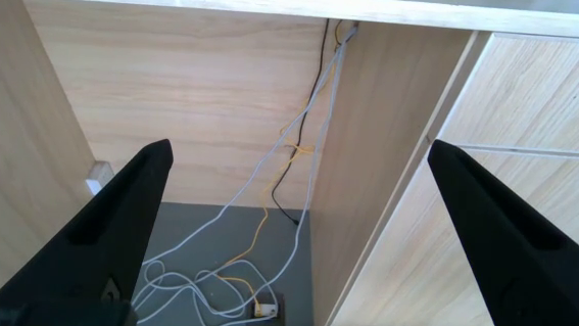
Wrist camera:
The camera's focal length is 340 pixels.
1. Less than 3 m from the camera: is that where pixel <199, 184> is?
yes
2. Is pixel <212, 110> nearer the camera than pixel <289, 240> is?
yes
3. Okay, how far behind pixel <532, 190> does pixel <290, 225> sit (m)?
0.921
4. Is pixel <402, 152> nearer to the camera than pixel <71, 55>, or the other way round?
pixel <402, 152>
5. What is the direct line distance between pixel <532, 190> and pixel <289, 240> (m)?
0.952
